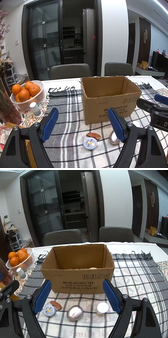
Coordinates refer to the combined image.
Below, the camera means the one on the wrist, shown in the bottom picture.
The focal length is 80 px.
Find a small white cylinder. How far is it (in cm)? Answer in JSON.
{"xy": [22, 273], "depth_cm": 38.3}
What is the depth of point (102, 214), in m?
1.187
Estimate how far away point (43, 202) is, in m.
1.182
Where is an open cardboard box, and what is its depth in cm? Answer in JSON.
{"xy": [78, 272], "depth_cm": 21.9}
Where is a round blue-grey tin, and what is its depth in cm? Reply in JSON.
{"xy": [49, 310], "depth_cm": 24.3}
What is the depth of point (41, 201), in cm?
117.4
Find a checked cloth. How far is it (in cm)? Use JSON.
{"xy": [133, 273], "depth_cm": 34.3}
